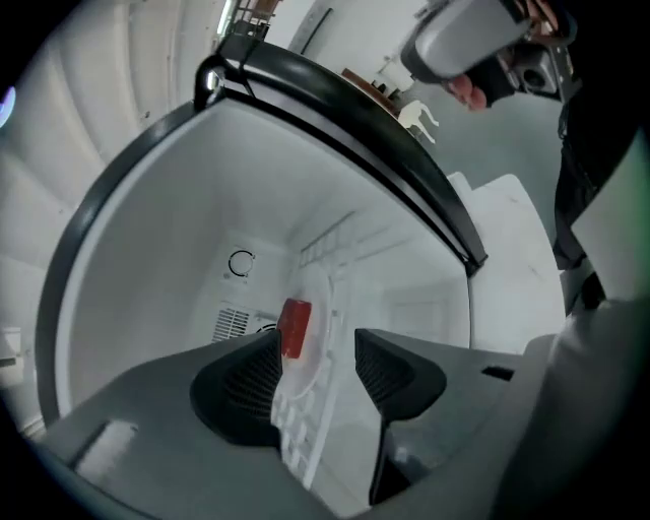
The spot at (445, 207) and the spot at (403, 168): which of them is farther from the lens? The spot at (445, 207).
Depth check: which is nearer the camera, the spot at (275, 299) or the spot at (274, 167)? The spot at (274, 167).
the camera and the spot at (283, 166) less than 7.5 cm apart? No.
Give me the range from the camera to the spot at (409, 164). Approx. 12 cm.
